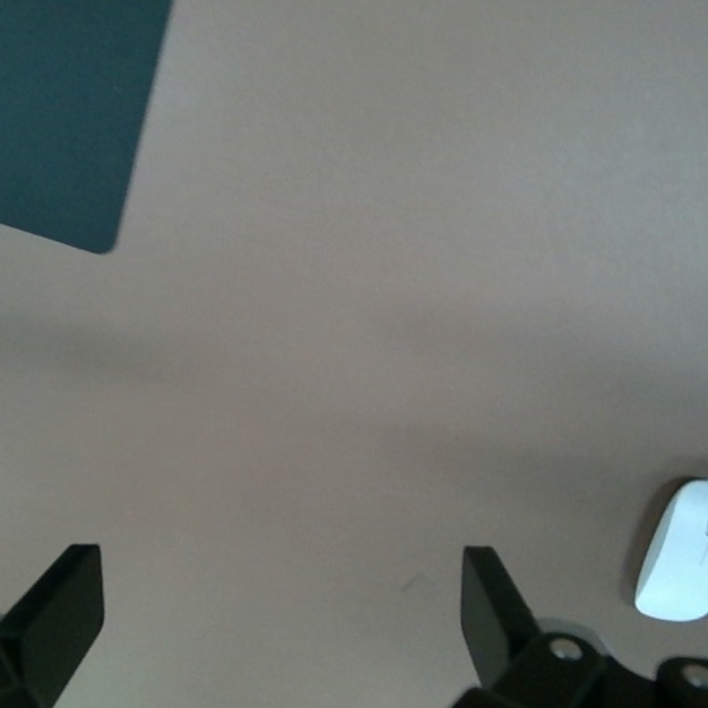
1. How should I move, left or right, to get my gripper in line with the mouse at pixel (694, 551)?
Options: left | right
right
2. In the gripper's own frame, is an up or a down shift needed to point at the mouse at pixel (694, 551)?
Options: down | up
down
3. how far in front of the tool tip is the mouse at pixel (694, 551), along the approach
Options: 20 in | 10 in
10 in
